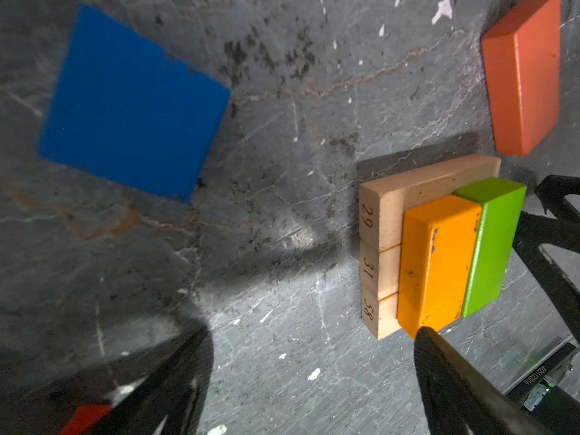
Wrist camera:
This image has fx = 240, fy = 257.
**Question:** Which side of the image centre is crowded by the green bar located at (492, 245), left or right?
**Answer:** right

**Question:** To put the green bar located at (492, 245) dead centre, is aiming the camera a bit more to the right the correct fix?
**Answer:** yes

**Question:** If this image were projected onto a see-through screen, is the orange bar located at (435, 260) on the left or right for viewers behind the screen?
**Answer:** left

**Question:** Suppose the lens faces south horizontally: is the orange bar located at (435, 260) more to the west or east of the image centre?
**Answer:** west

